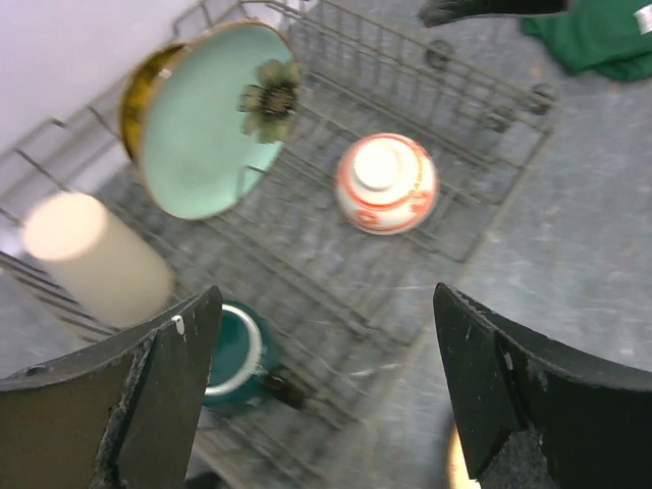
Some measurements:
If you pull the larger pale-green flower plate at (x=207, y=131) toward the centre of the photo, on which side of it are you, left or right? Answer: Right.
Which side edge, left or right, would the larger pale-green flower plate at (x=207, y=131) leave the frame through if it took the longest horizontal path out? Answer: Right.
